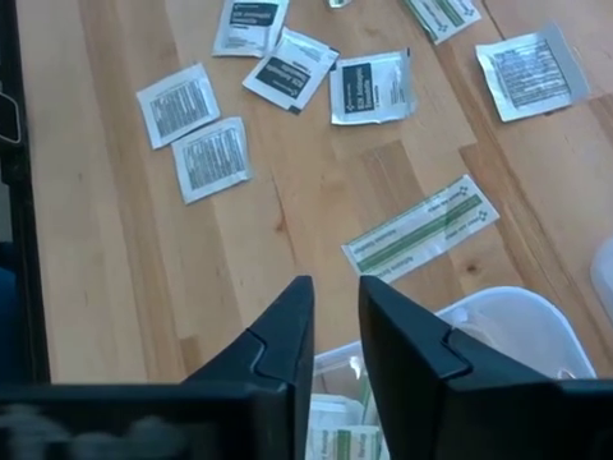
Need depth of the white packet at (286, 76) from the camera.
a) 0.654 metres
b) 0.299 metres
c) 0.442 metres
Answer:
b)
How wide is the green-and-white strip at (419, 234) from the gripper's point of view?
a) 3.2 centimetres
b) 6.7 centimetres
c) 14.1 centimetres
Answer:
a)
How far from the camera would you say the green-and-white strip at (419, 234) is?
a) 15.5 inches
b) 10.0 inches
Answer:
b)
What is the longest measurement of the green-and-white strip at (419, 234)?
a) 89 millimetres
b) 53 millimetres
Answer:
a)
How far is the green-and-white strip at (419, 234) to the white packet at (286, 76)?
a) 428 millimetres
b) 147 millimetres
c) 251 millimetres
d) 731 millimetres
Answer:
b)
